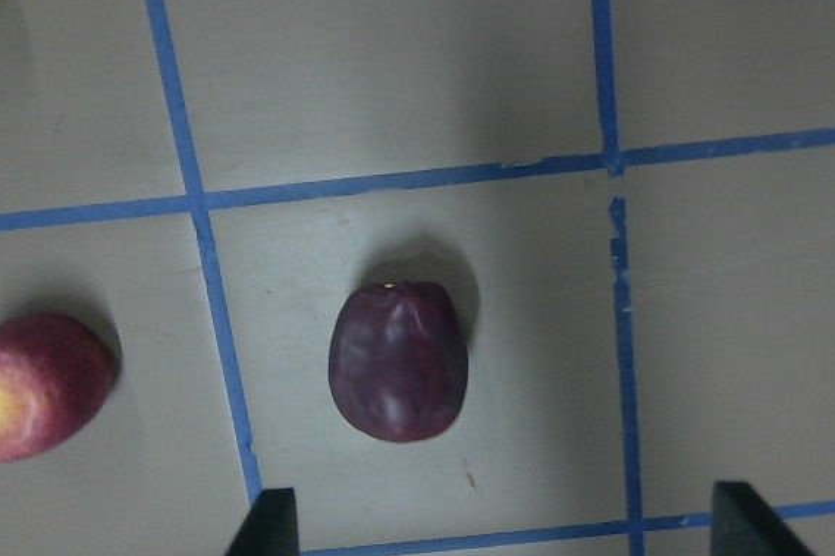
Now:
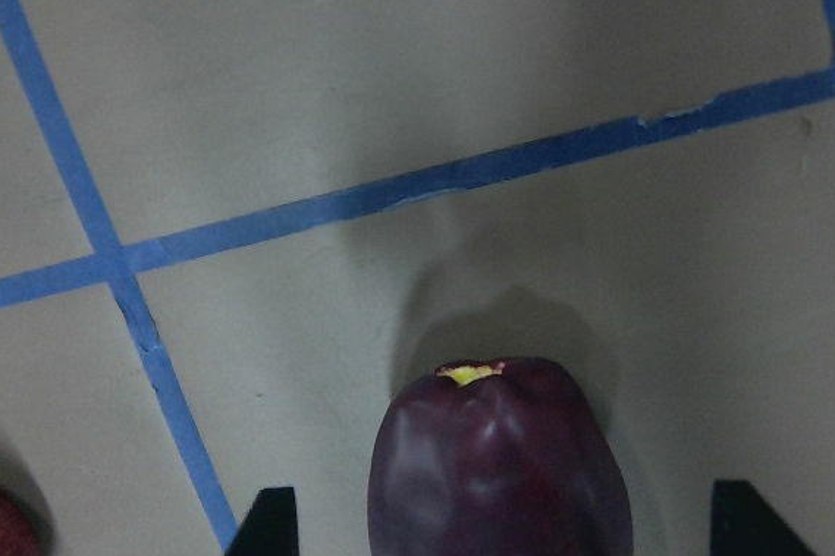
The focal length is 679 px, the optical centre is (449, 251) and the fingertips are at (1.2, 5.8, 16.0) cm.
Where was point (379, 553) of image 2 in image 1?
[333, 378]
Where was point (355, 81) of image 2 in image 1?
[353, 122]
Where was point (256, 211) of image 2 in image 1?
[286, 184]
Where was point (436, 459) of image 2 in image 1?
[370, 324]
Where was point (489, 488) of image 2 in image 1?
[396, 340]
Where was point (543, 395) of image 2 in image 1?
[431, 296]
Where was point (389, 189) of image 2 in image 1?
[364, 183]
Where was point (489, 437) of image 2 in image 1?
[399, 312]
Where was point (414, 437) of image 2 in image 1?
[359, 312]
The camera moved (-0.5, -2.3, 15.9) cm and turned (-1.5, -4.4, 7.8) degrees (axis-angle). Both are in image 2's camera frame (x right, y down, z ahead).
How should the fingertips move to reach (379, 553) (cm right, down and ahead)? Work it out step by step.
Same point in image 1: (333, 378)
Lens distortion: small
Corrected for the turn = (333, 378) rotated by (1.5, 4.4, -7.8) degrees = (403, 369)
Parallax in y = 369 − 553 = -184 px
Pixels from centre = 369 − 251 = 118 px
Depth = (focal length × move down − pixels from centre × move ahead) ÷ parallax = (679 × (-2.3) − 118 × 15.9) ÷ (-184) = (-1561.7 − 1876.2) ÷ (-184) = -3437.9 ÷ (-184) = 18.7 cm
Right of the camera = (x − centre x) × depth ÷ focal length = (379 − 449) × 18.7 ÷ 679 = -1.9 cm
Down from the camera = (y − centre y) × depth ÷ focal length = (553 − 251) × 18.7 ÷ 679 = 8.3 cm
From the fingertips = (right, down, depth) − fingertips = (-1.9, 8.3, 18.7) − (1.2, 5.8, 16.0) = (-3.1, 2.5, 2.7) cm
Would closing now pinch that exact spot? no
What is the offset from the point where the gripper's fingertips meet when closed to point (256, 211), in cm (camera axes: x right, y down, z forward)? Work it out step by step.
Same point in image 1: (286, 184)
Lens distortion: small
Corrected for the turn = (286, 184) rotated by (1.5, 4.4, -7.8) degrees = (331, 186)
Parallax in x = 331 − 256 = 75 px
Pixels from centre = 331 − 449 = -118 px
Depth = (focal length × move right − pixels from centre × move ahead) ÷ parallax = (679 × (-0.5) − (-118) × 15.9) ÷ 75 = (-339.5 − (-1876.2)) ÷ 75 = 1536.7 ÷ 75 = 20.5 cm
Right of the camera = (x − centre x) × depth ÷ focal length = (256 − 449) × 20.5 ÷ 679 = -5.8 cm
Down from the camera = (y − centre y) × depth ÷ focal length = (211 − 251) × 20.5 ÷ 679 = -1.2 cm
From the fingertips = (right, down, depth) − fingertips = (-5.8, -1.2, 20.5) − (1.2, 5.8, 16.0) = (-7.0, -7.0, 4.5) cm
Would closing now pinch that exact spot? no
